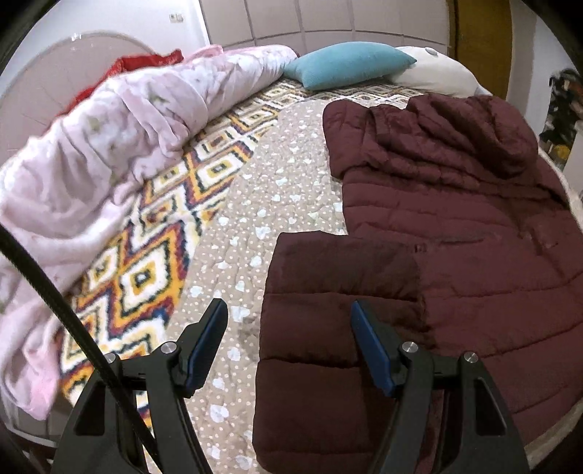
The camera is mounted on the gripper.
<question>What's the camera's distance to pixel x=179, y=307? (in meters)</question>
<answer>About 0.206 m from the camera.</answer>
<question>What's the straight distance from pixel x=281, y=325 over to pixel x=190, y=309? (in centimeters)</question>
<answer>I'd say 13.0 cm.</answer>
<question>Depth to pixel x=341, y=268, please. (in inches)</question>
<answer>The depth is 5.5 in.</answer>
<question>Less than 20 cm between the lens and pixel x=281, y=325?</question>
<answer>yes</answer>
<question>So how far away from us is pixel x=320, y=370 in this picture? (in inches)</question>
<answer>Depth: 4.0 in.</answer>
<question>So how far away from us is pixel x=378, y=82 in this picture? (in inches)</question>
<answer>25.0 in from the camera.</answer>
